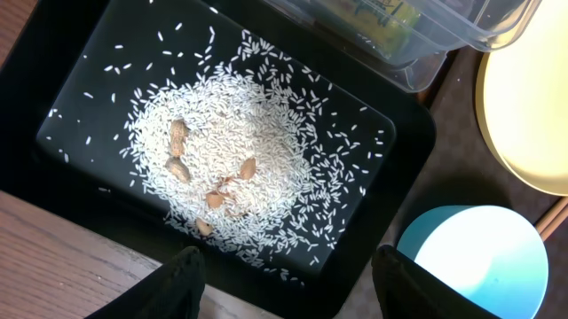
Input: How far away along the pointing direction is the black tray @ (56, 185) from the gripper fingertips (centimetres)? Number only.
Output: 10.9
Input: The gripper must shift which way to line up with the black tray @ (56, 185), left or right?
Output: left
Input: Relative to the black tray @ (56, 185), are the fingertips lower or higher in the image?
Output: lower
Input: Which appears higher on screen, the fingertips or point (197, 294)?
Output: the fingertips
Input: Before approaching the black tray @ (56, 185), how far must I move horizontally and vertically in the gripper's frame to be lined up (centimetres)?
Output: 16.8 to the left and 3.7 down
